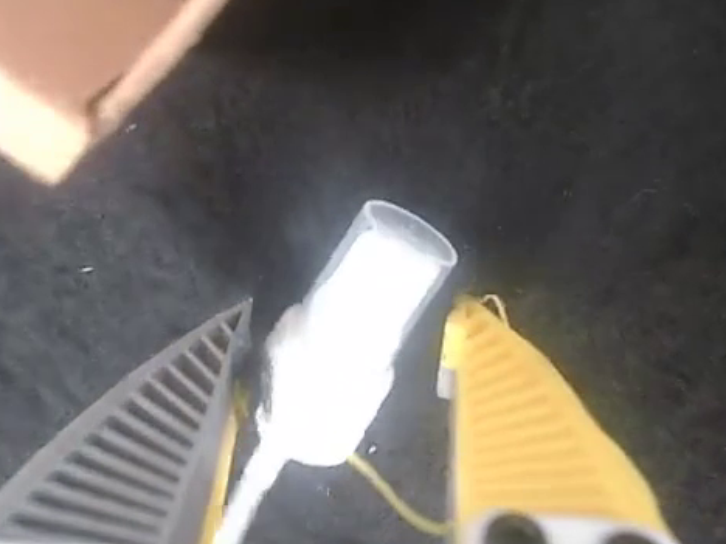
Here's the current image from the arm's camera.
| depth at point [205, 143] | 5.0 inches. |
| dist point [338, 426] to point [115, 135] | 2.6 inches. |
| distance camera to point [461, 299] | 5.5 inches. |
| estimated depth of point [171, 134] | 4.9 inches. |
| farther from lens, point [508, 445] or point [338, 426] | Point [338, 426]. |
